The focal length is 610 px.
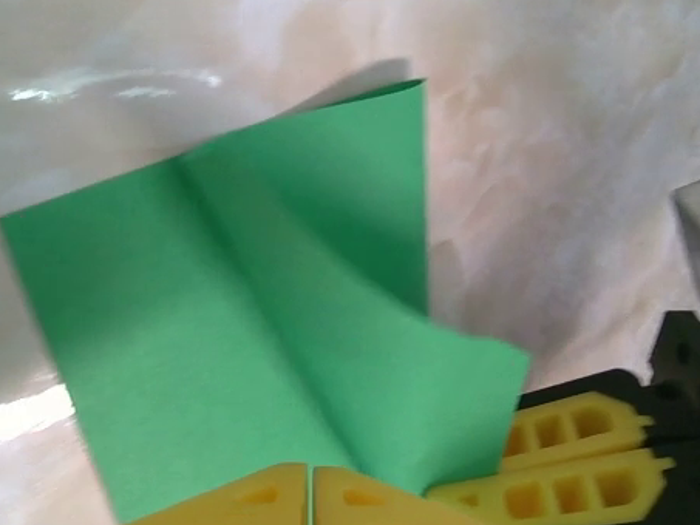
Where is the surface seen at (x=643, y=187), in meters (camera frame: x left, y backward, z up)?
(-0.124, -0.267, 0.032)

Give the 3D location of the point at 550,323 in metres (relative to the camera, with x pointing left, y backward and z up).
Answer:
(-0.076, -0.238, -0.023)

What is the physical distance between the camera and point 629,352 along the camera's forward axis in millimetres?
313

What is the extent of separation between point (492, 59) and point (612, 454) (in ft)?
0.35

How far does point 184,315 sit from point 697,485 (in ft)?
0.39

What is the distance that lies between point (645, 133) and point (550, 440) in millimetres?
145

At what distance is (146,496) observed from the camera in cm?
12.1

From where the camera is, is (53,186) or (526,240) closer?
(53,186)

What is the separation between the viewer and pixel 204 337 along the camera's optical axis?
0.12 m

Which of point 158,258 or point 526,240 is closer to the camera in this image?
point 158,258

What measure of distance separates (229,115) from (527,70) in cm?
10.3

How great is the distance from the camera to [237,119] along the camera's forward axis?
0.374 ft

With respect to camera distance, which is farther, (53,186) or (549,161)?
(549,161)

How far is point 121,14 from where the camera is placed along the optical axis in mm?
94

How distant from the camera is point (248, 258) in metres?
0.12

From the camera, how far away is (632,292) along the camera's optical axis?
29.3 cm

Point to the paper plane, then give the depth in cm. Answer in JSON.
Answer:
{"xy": [255, 314], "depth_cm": 12.9}

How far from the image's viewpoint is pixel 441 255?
17.3 centimetres
